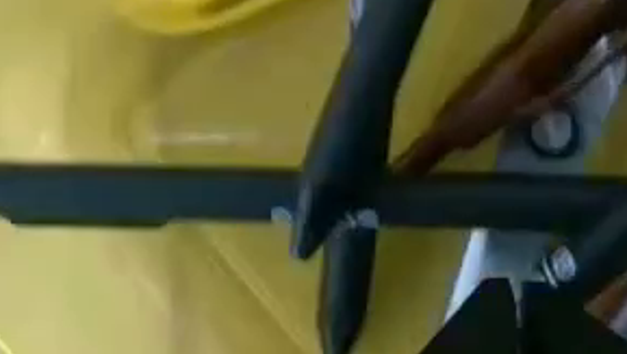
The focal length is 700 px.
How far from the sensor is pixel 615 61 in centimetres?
11.4

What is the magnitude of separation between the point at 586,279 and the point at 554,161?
0.026 m

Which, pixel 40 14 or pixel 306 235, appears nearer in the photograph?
pixel 306 235

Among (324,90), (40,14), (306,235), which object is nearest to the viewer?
(306,235)

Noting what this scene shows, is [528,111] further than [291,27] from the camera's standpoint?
No

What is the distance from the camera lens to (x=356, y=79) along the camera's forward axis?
10.4 centimetres

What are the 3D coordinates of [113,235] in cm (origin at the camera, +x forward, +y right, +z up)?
(16.3, -4.2, -1.3)

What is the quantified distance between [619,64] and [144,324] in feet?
0.374

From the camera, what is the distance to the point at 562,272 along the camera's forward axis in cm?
10.3

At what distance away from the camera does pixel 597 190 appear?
0.345ft

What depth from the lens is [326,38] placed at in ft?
0.472

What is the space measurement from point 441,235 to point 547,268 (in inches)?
1.24

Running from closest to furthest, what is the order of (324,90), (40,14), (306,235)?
(306,235)
(324,90)
(40,14)

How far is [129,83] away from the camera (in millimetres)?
160

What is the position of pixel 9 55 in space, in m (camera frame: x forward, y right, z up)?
(0.170, -0.065, 0.027)

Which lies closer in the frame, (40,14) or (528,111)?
(528,111)

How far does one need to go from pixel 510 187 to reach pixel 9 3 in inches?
4.68

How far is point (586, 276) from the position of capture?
0.330 feet

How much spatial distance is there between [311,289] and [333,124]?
0.053 metres

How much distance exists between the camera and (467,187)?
11.2 centimetres

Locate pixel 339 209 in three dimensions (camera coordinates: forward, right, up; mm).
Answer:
(111, 4, -5)

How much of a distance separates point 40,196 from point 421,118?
0.068 metres

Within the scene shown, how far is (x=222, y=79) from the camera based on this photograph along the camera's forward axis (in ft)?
0.501
